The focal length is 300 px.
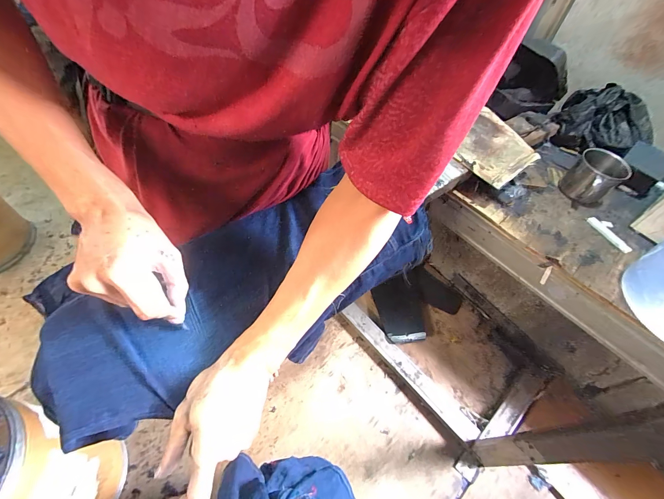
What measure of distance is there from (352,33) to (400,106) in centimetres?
6.4

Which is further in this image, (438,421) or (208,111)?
(438,421)

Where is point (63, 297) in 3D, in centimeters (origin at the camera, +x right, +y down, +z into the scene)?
(-111.2, 19.8, 125.9)

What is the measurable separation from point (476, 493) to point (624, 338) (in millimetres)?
818

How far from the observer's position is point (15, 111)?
26.5 centimetres

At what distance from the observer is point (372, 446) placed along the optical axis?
3.391 feet

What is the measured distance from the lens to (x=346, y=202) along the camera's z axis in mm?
312

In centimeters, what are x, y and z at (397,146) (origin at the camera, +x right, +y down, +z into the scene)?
(5.5, -8.6, 25.3)

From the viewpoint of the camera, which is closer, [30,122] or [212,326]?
[30,122]

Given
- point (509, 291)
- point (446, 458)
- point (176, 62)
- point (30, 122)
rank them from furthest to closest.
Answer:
1. point (509, 291)
2. point (446, 458)
3. point (30, 122)
4. point (176, 62)

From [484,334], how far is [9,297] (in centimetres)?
198.8

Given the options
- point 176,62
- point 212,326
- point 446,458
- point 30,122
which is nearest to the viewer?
point 176,62

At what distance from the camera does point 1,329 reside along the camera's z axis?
3.900 ft

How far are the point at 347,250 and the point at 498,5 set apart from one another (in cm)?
20.8

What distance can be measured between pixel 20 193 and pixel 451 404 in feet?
7.614

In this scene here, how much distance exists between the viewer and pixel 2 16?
0.269 metres

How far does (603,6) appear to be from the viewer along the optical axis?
690 mm

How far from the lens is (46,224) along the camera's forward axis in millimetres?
1541

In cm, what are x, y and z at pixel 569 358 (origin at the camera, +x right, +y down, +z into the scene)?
(84.9, 38.8, 108.5)

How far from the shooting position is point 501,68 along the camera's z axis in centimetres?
20.4

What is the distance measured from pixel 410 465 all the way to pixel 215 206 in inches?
42.18

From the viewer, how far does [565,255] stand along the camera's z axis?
18.84 inches

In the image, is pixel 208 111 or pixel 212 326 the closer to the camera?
pixel 208 111
